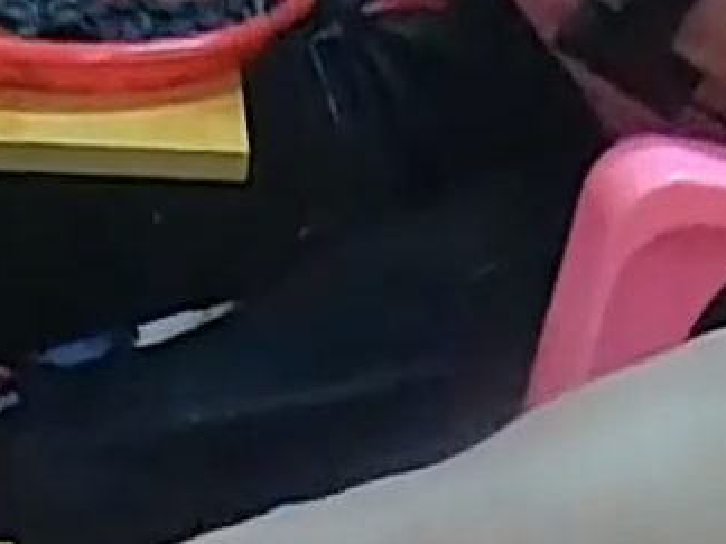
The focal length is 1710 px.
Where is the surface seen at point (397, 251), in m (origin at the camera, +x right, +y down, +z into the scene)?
(0.017, -0.010, 0.866)

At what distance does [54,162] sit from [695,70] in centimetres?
29.3

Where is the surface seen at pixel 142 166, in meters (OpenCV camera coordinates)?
(-0.097, -0.046, 0.748)

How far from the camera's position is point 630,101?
0.825m

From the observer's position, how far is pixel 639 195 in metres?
0.757

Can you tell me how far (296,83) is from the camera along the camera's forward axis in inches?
43.81

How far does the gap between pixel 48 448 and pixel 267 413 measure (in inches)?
4.14

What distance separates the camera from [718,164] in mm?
767

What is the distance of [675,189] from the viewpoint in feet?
2.473

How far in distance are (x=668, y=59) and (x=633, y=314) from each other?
0.117m

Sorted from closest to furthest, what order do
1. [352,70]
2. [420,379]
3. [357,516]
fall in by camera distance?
1. [357,516]
2. [420,379]
3. [352,70]

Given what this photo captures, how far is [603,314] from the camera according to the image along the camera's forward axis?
789 mm

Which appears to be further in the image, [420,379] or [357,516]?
[420,379]

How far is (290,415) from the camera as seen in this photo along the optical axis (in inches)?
31.65

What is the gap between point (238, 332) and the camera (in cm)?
85.3

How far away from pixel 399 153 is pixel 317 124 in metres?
0.220

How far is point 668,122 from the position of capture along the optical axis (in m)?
0.825

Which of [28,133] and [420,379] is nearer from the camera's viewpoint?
[28,133]

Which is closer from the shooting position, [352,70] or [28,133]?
[28,133]

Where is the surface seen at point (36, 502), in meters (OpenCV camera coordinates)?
(-0.154, 0.109, 0.794)

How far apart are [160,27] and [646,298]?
262mm

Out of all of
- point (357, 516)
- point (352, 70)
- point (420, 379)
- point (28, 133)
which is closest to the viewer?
point (357, 516)

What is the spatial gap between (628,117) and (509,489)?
55.3 cm
